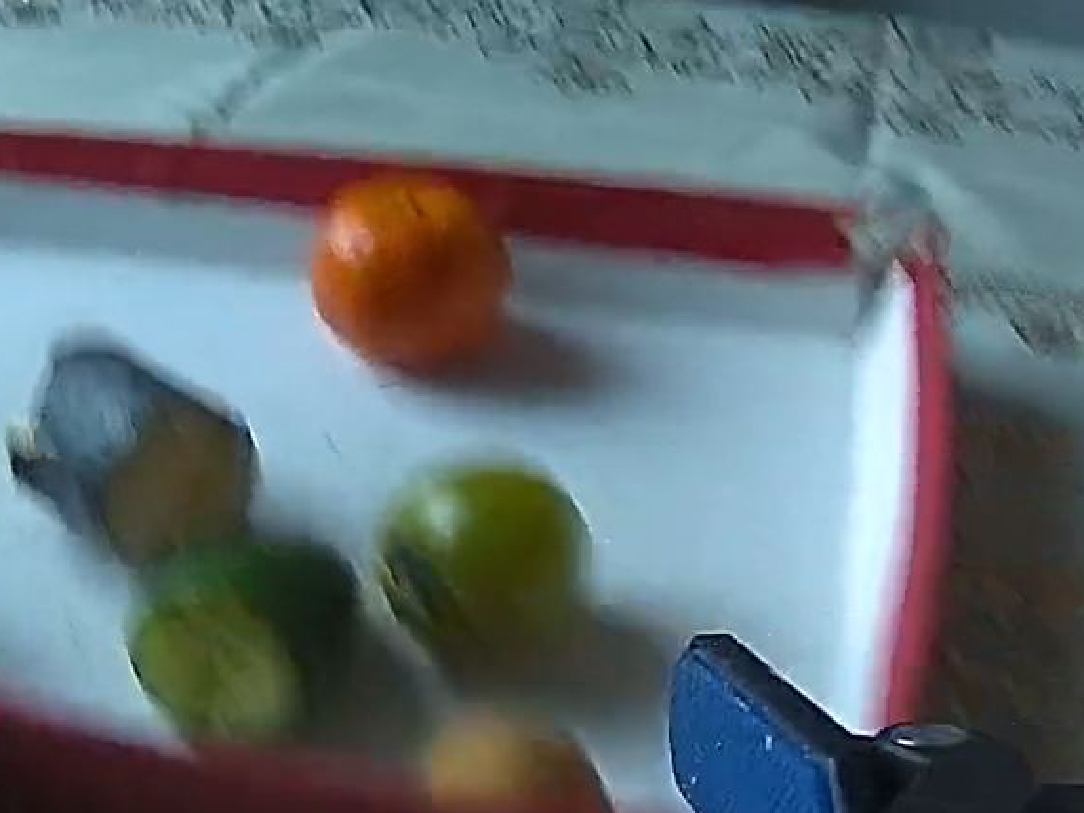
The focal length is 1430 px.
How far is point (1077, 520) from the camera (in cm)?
26.4
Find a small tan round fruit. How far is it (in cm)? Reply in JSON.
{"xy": [484, 766], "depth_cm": 18.3}
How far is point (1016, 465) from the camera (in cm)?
28.1
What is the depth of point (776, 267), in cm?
31.8
